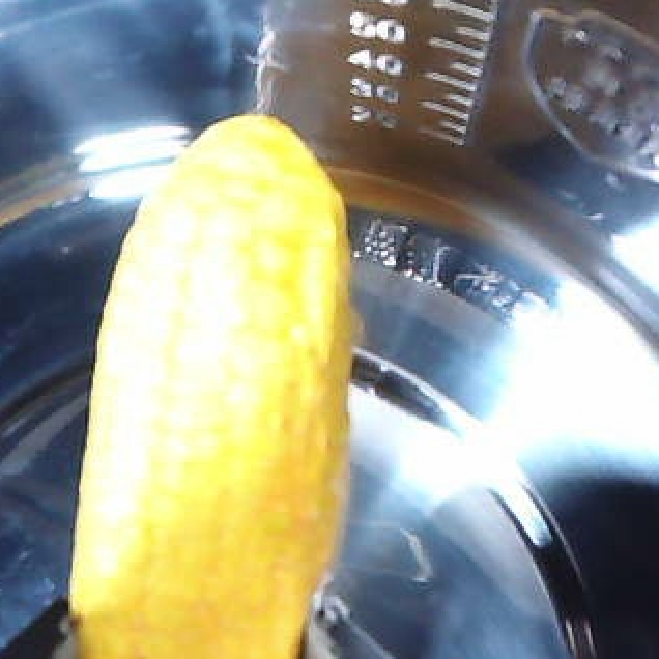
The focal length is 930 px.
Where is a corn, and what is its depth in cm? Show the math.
Location: (214, 461)
Opposite edges: (78, 521), (332, 546)
Apparent size = √((332 − 78)² + (546 − 521)²) = 255 px
Physical size ≈ 3.3 cm
Depth = focal length × physical size / apparent size = 930 × 3.3 / 255 = 12.0 cm
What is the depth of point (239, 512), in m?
0.114
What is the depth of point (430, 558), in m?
0.176
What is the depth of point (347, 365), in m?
0.121
